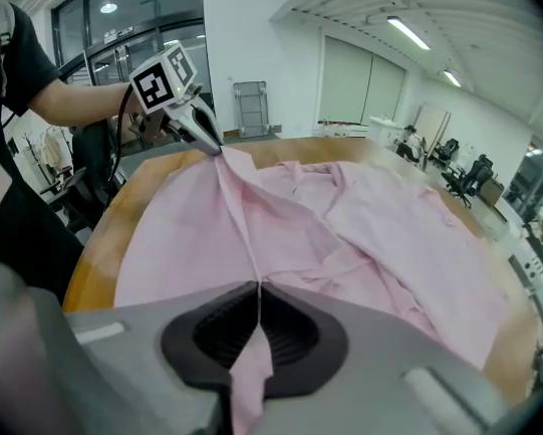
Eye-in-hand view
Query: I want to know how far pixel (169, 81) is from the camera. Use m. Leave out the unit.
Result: 0.124
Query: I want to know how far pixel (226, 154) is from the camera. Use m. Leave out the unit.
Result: 0.261
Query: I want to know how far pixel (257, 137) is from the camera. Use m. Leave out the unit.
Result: 2.965
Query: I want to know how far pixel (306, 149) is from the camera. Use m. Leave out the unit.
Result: 0.468
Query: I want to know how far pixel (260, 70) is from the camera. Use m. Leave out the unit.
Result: 2.181
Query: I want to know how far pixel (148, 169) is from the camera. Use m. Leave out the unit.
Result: 0.383
